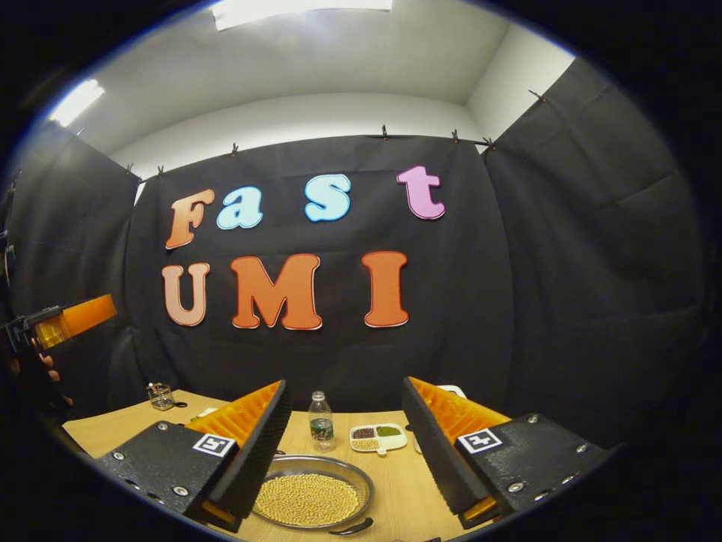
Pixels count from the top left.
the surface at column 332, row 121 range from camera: 1.378 meters
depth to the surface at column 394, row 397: 0.786 meters
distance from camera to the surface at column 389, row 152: 0.995 meters
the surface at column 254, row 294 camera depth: 0.837 meters
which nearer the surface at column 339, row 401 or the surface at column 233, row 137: The surface at column 339, row 401
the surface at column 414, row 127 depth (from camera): 1.417 meters
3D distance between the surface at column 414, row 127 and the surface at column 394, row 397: 1.826 meters
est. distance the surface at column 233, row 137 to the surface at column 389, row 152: 1.197 meters
